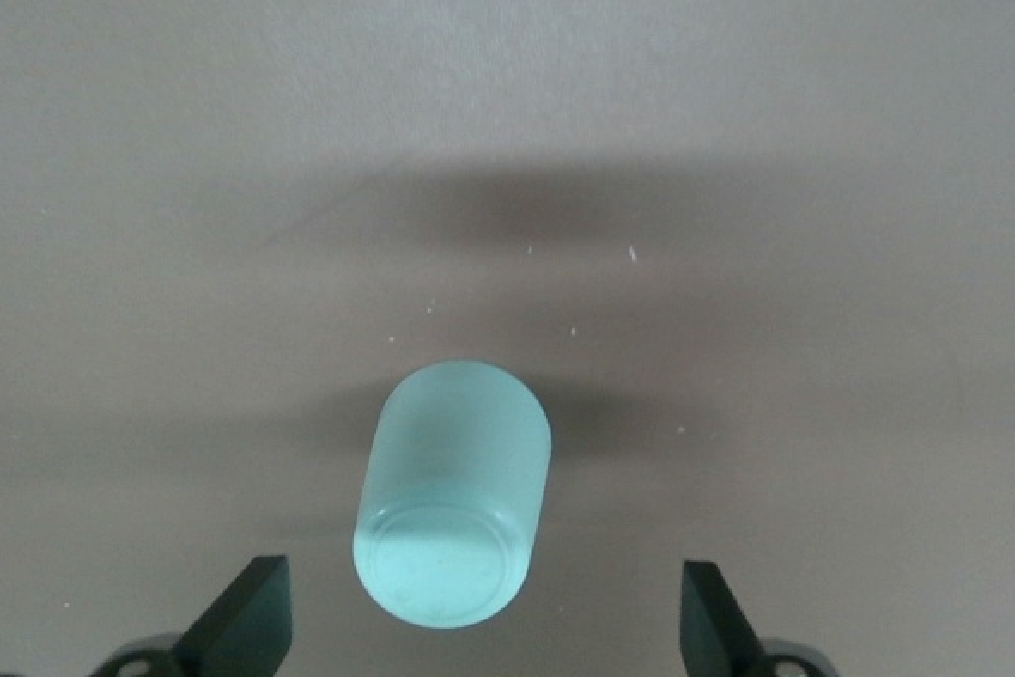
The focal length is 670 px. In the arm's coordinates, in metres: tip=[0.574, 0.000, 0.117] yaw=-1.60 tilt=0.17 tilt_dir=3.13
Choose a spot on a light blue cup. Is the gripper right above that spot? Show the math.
Light blue cup: pixel (461, 447)
Going straight down, the gripper lands at: (500, 475)
Error right in the picture ≈ -0.014 m
Error up in the picture ≈ 0.006 m
Picture right, in the arm's axes = (cos(yaw), sin(yaw)) = (cos(-1.60), sin(-1.60)) = (-0.029, -1.000)
Picture up, in the arm's axes = (-sin(yaw), cos(yaw)) = (1.000, -0.029)
Move = error right · picture right + error up · picture up = -0.014 · (-0.029, -1.000) + 0.006 · (1.000, -0.029) = (0.006, 0.014) m
Target = tip + move = (0.574, 0.000) + (0.006, 0.014) = (0.580, 0.014) m
Distance to move = √(0.006² + 0.014²) = 0.015 m
Lined up (within 0.02 m)? 0.015 < 0.02, so yes
